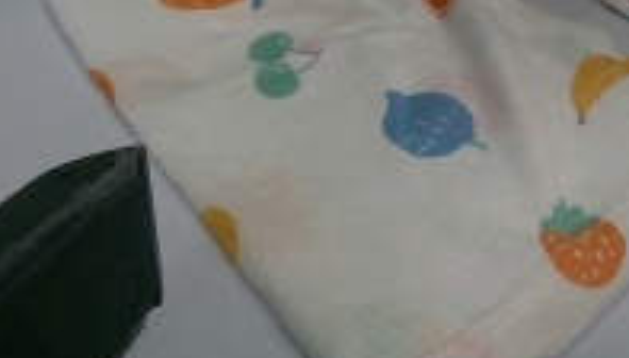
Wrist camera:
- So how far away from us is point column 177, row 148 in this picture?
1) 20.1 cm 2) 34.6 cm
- 1)
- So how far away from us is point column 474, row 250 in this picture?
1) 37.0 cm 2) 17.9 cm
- 2)
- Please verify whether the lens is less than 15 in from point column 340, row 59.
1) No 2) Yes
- 2)
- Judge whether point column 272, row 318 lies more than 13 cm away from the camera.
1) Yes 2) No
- 1)
